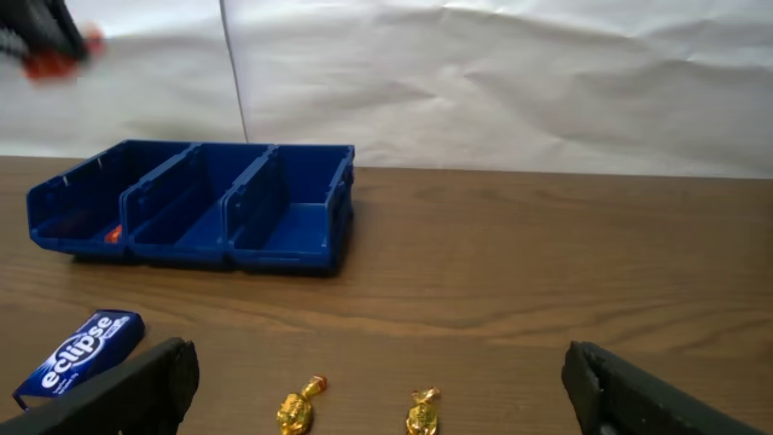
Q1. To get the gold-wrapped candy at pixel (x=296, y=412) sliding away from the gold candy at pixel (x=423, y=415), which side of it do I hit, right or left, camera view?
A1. right

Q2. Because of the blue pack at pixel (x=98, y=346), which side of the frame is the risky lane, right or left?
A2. left

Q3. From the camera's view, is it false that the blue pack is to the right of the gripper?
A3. yes

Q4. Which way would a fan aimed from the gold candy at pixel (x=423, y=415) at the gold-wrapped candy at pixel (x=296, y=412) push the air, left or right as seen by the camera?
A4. left

